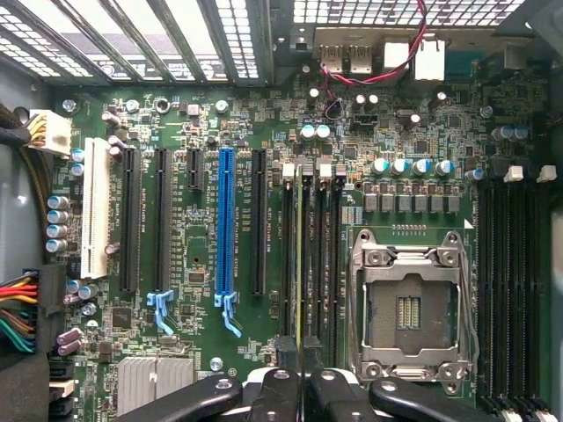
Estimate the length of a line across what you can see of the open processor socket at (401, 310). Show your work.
Actual size: about 7.7 cm
Endpoints: (350, 310), (469, 312)
Size in the image = sqrt((469 - 350)^2 + (312 - 310)^2) = 119 px
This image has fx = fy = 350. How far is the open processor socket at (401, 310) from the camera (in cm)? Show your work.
Distance = focal length * actual size / size in the image = 350 * 7.7 / 119 = 22.6 cm
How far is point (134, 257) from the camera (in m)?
0.219
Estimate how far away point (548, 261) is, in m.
0.222
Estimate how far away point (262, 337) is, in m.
0.222
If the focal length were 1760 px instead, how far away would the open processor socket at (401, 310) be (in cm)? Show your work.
Distance = focal length * actual size / size in the image = 1760 * 7.7 / 119 = 113.9 cm
